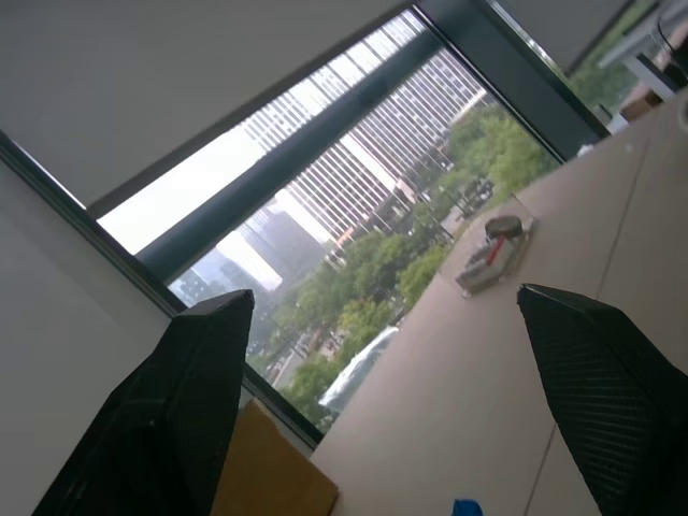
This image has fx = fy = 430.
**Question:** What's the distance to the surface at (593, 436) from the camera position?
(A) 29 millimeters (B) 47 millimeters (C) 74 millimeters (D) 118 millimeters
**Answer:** (C) 74 millimeters

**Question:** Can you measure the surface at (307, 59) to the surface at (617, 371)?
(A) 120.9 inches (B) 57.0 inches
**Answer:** (B) 57.0 inches

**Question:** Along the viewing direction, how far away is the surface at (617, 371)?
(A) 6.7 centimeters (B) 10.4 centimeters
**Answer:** (A) 6.7 centimeters

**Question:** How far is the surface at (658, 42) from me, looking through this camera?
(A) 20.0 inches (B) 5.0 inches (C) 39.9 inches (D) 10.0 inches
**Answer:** (C) 39.9 inches

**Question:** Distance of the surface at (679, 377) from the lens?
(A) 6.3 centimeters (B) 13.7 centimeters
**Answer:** (A) 6.3 centimeters

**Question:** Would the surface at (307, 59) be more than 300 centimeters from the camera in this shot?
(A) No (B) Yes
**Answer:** (A) No

